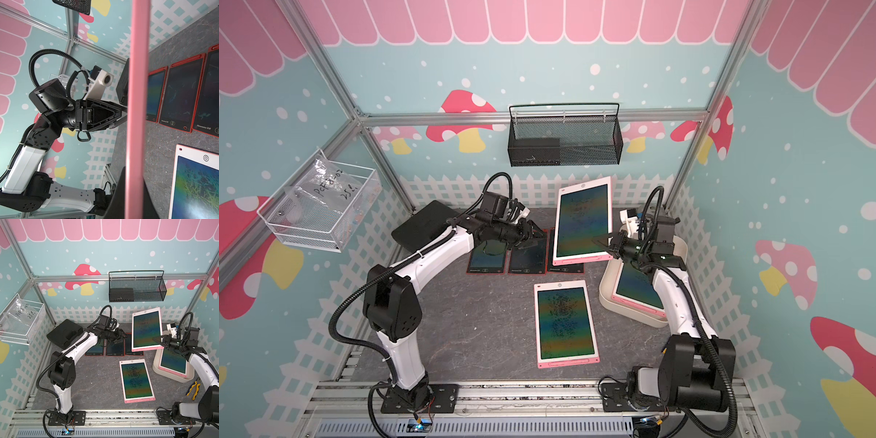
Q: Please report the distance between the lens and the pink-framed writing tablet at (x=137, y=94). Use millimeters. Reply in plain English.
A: Somewhere near 49 mm.
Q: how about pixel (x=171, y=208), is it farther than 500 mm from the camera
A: nope
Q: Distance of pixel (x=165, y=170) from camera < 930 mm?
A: yep
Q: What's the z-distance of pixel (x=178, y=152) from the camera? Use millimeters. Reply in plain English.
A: About 334 mm.
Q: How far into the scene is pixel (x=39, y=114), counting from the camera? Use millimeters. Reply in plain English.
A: It's roughly 814 mm from the lens.
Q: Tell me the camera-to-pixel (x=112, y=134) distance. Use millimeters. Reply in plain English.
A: It's 937 mm away.
